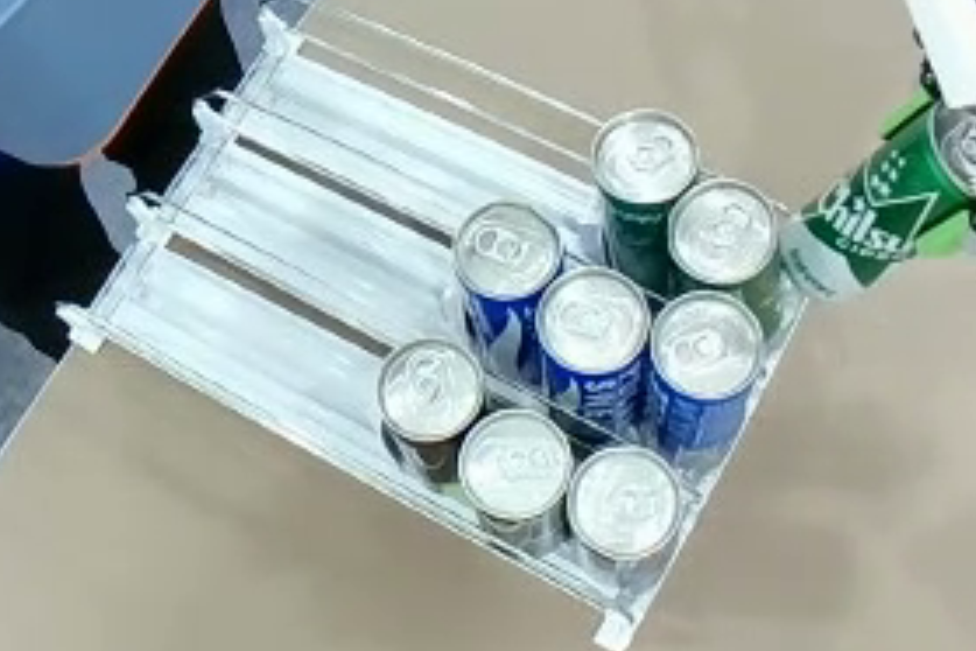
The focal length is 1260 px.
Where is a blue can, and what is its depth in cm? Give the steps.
Pixel: (592, 320)
Edges: (543, 357), (645, 357)
Span in the image = 645 - 543 = 102 px
Real span ≈ 4.6 cm
Depth = focal length · real span / span in the image = 1260 · 4.6 / 102 = 56.8 cm
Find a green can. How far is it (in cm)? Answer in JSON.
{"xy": [928, 169], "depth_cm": 49.1}
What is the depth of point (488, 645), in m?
0.668
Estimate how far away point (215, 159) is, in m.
0.783
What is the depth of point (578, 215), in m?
0.725
